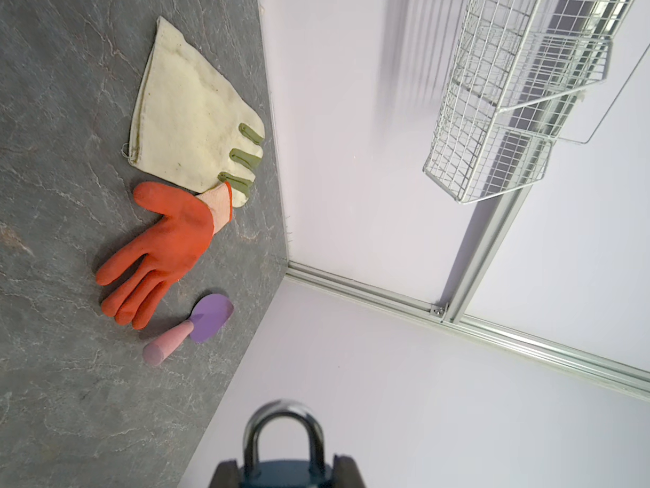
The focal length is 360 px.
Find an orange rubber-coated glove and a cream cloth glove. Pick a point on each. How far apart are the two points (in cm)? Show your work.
Orange rubber-coated glove: pixel (172, 243), depth ≈ 40.3 cm
Cream cloth glove: pixel (197, 131), depth ≈ 41.5 cm
Offset across the image ≈ 12.4 cm
Depth offset = 41.5 - 40.3 = 1.2 cm
Total distance = √(offset across the image² + depth offset²) = √(12.4² + 1.2²) = 12.5 cm
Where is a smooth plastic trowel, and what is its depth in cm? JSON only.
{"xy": [212, 312], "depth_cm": 55.9}
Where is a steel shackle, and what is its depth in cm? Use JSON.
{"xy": [293, 409], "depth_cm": 9.4}
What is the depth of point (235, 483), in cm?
8.2
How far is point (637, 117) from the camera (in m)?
0.415
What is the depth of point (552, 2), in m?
0.381
